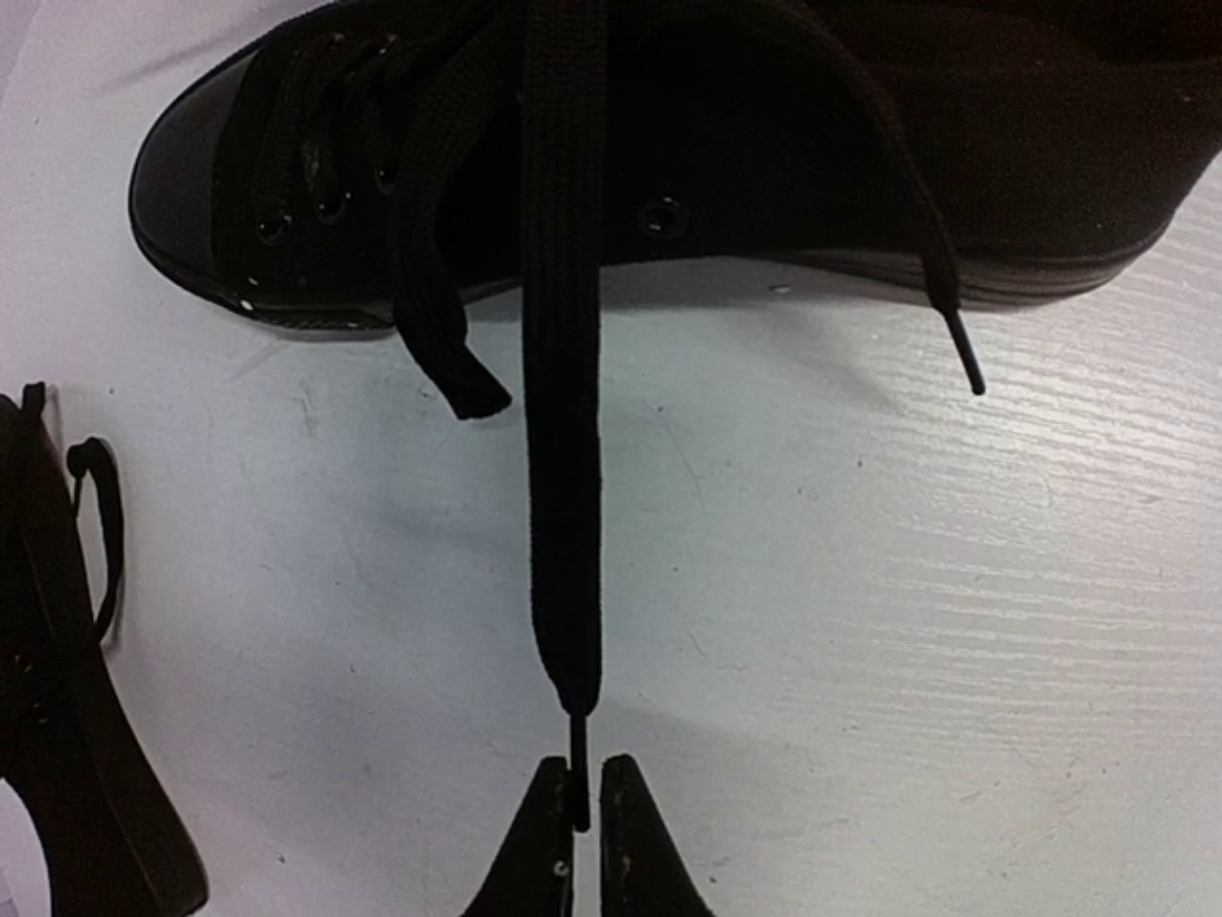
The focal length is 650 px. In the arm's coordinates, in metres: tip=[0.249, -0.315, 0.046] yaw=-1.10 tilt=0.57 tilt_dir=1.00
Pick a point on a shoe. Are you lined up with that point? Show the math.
Shoe: pixel (117, 845)
Spot straight below the gripper: (662, 685)
Error right in the image ≈ -0.197 m
Error up in the image ≈ -0.097 m
Image right, in the arm's axes = (cos(yaw), sin(yaw)) = (cos(-1.10), sin(-1.10)) = (0.454, -0.891)
Image up, in the arm's axes = (-sin(yaw), cos(yaw)) = (0.891, 0.454)
Move = error right × image right + error up × image up = -0.197 × (0.454, -0.891) + (-0.097) × (0.891, 0.454) = (-0.176, 0.131) m
Goal = tip + move = (0.249, -0.315) + (-0.176, 0.131) = (0.073, -0.184) m
Distance to move = √((-0.176)² + 0.131²) = 0.219 m
Lined up (within 0.02 m)? 0.219 ≥ 0.02, so no
